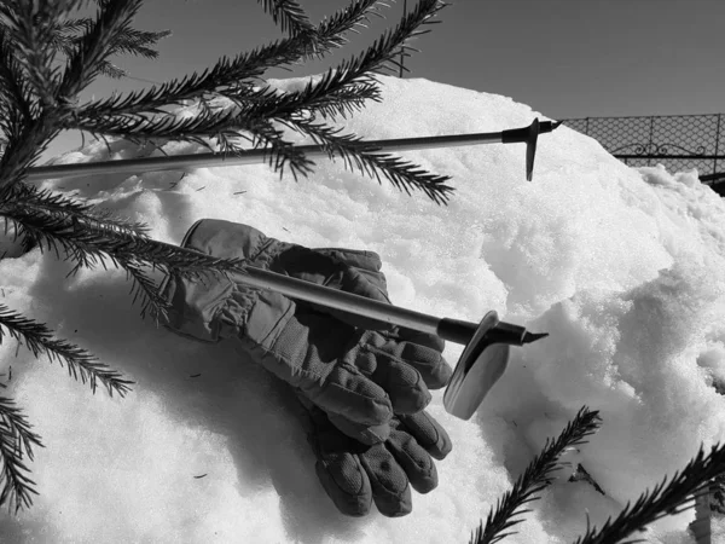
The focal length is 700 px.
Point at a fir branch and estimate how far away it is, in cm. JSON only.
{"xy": [376, 161], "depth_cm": 59.2}
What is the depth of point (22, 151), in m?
0.548
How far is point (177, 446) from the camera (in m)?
0.886
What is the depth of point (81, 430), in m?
0.862
